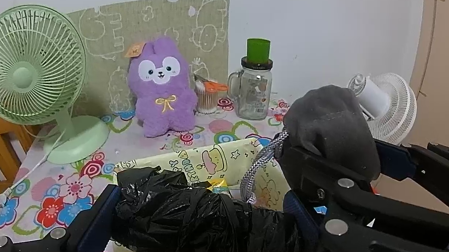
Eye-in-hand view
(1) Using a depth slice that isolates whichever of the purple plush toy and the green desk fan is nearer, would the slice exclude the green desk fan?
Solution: No.
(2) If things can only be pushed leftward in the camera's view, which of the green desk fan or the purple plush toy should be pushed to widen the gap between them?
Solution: The green desk fan.
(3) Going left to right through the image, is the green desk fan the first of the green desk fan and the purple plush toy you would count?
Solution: Yes.
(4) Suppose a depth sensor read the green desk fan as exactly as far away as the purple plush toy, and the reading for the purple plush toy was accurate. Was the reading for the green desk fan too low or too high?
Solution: Too high.
